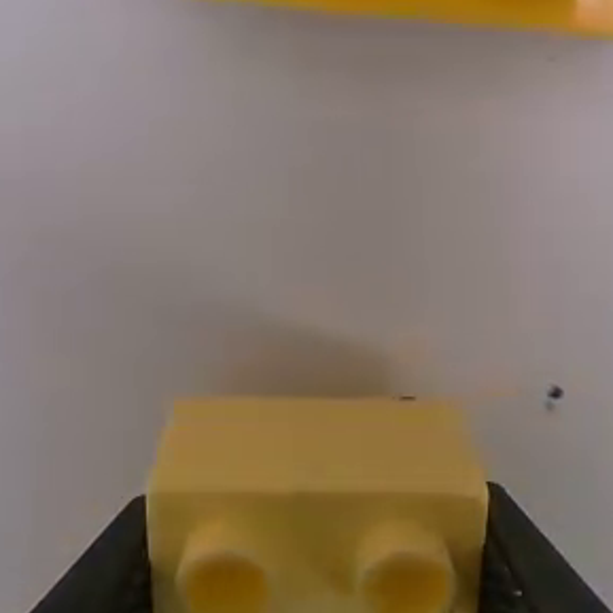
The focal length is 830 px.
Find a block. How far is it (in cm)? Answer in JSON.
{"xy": [319, 524], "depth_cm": 7.7}
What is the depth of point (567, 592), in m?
0.067
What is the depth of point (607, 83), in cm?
9.1
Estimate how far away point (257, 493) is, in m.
0.076
